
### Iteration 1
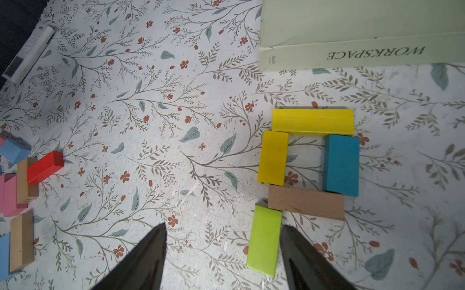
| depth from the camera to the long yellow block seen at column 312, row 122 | 0.197 meters |
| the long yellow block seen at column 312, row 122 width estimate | 0.033 meters |

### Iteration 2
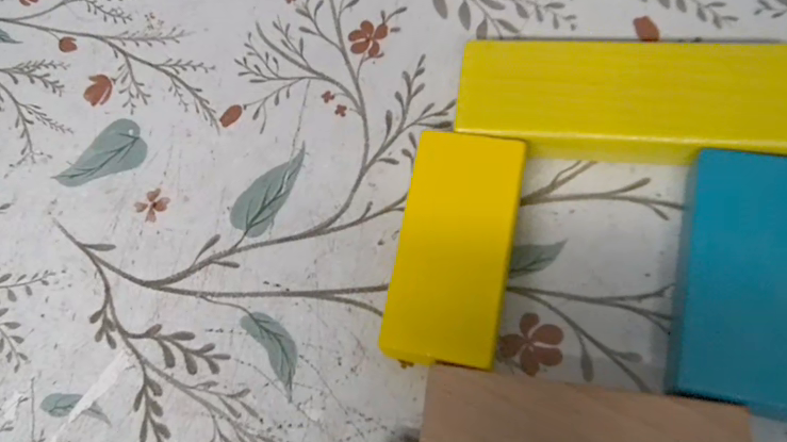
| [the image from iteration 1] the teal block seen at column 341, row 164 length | 0.060 meters |
